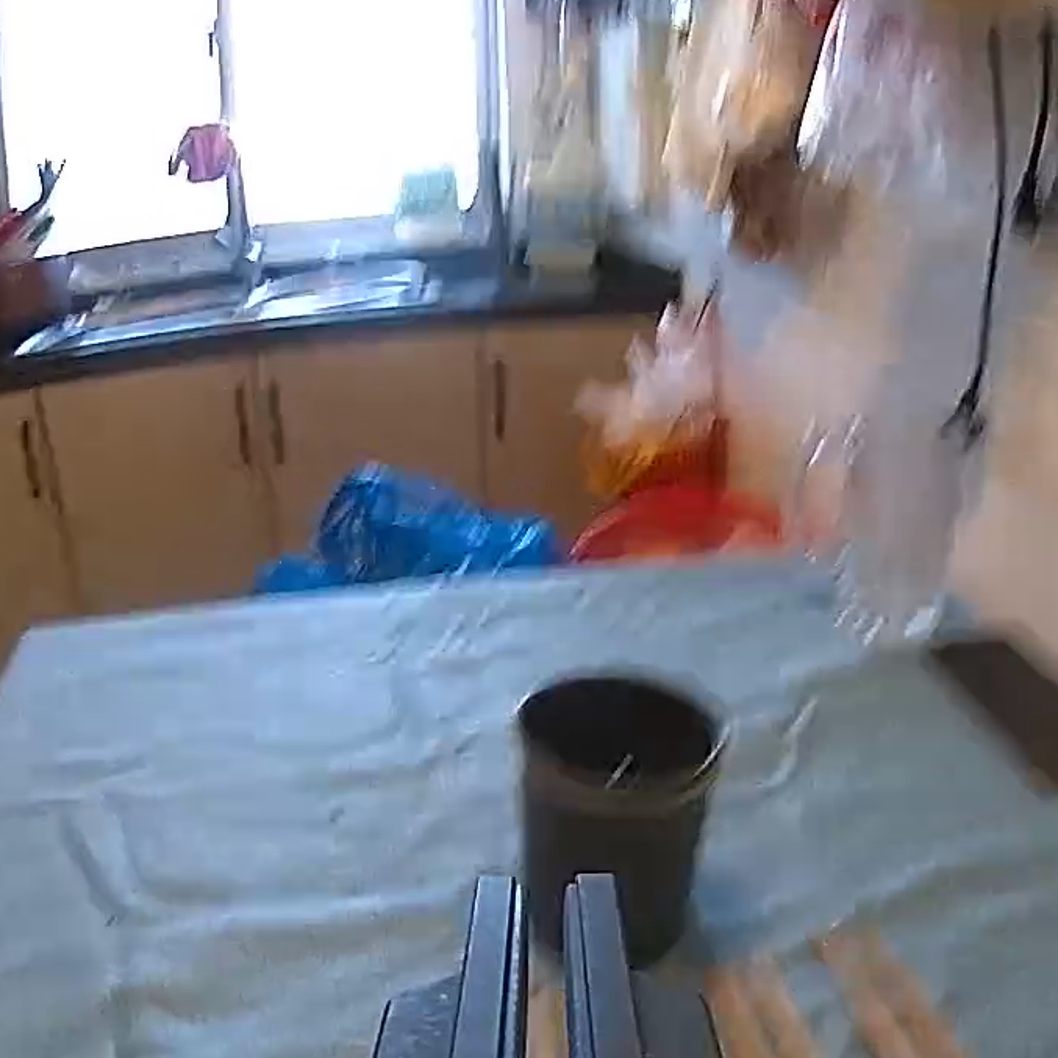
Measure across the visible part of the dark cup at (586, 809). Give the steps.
Real size ≈ 7.2 cm
Edge pixels: (521, 795), (699, 835)
Size in the image = √((699 - 521)² + (835 - 795)²) = 182 px
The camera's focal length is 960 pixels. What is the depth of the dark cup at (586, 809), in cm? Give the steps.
Distance from the camera = focal length × real size / size in the image = 960 × 7.2 / 182 = 38.0 cm
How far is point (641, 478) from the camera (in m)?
1.394
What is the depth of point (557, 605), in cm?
68.9
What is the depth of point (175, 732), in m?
0.546
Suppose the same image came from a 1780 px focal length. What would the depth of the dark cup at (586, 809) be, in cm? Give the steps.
Distance from the camera = focal length × real size / size in the image = 1780 × 7.2 / 182 = 70.4 cm
